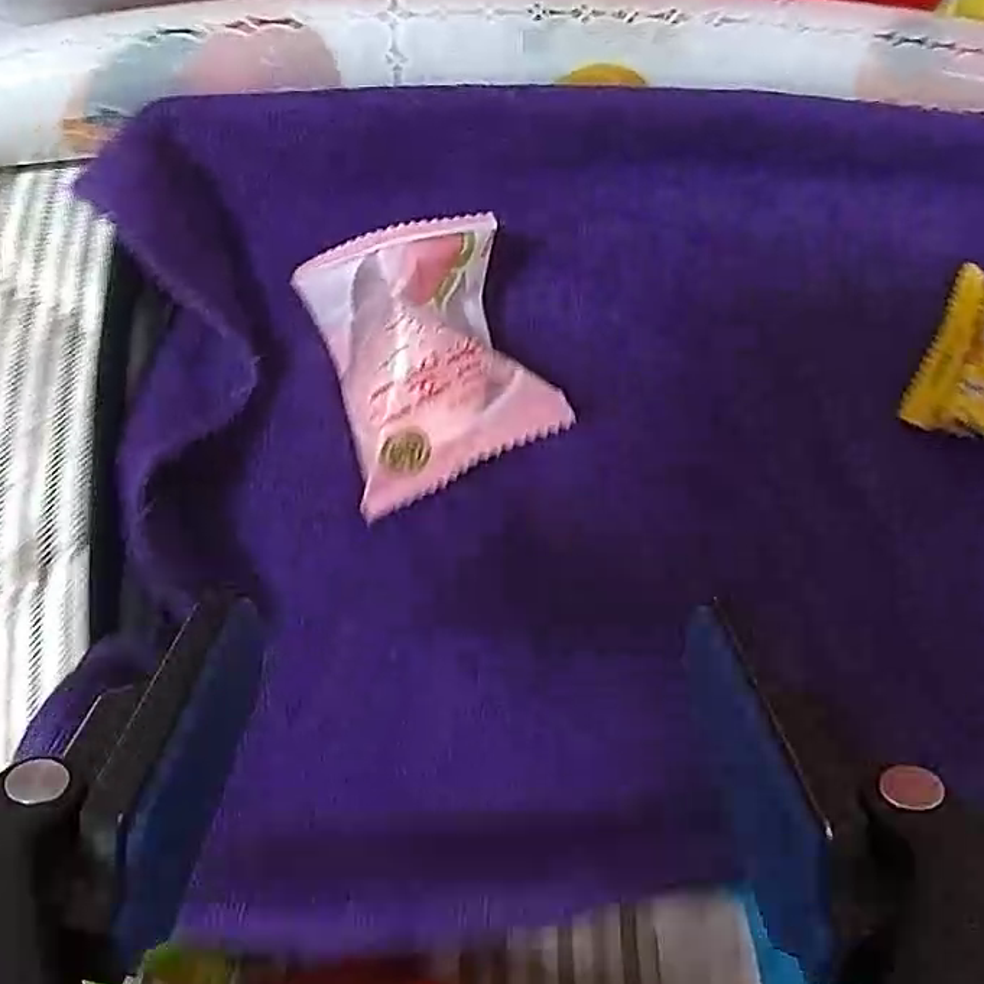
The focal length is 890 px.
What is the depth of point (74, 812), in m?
0.07
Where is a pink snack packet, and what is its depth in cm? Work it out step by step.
Location: (437, 400)
Endpoints: (375, 233), (469, 465)
Apparent span = sqrt((469 - 375)^2 + (465 - 233)^2) = 250 px
Real span ≈ 6.3 cm
Distance = focal length * real span / apparent span = 890 * 6.3 / 250 = 22.4 cm
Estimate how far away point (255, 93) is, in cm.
23.2
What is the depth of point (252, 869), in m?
0.16
